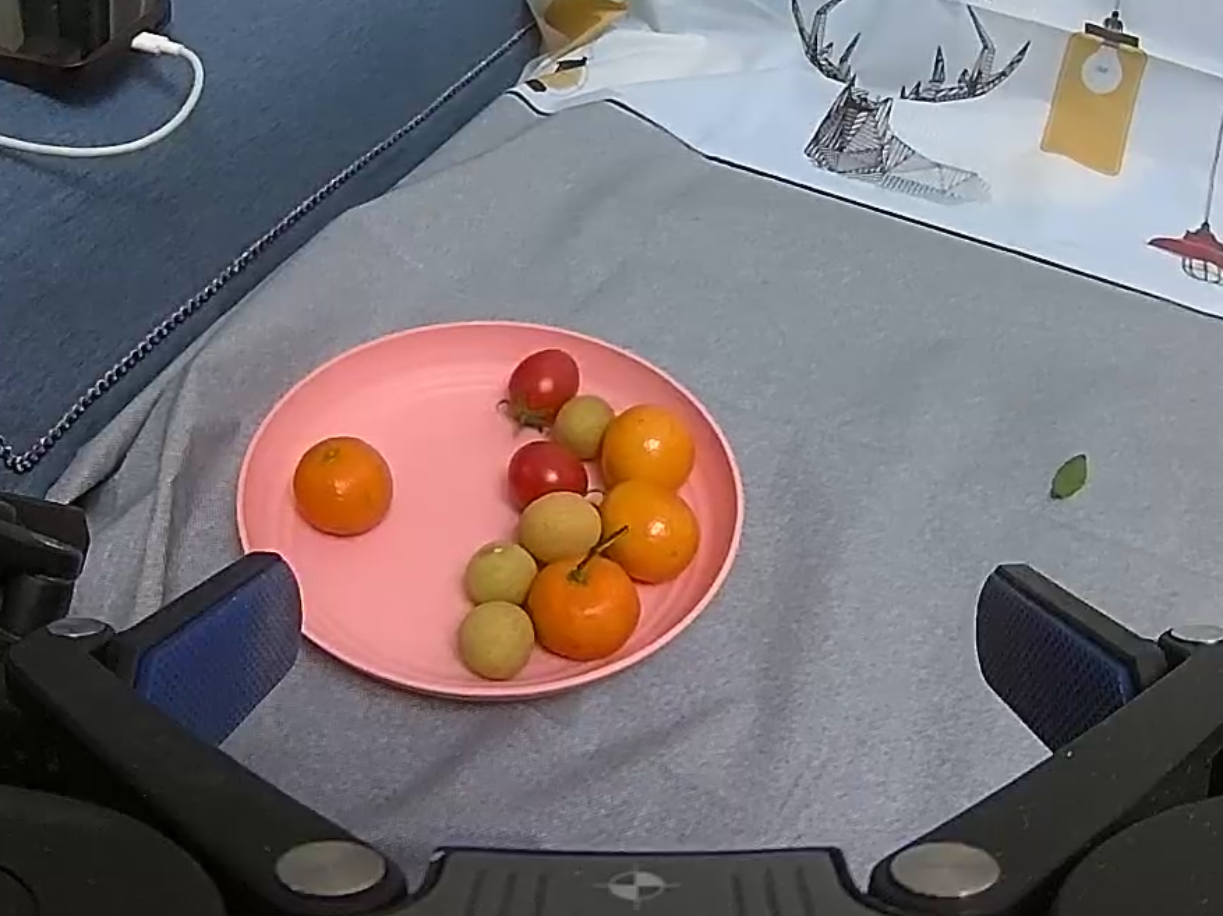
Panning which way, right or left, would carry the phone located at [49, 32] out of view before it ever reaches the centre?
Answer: right
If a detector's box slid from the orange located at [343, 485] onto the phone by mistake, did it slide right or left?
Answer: left
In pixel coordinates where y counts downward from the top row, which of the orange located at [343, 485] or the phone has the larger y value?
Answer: the orange
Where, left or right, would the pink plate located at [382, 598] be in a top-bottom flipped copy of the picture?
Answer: left
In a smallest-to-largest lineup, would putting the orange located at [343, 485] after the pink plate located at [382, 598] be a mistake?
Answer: yes
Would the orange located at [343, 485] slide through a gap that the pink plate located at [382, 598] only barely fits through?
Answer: yes
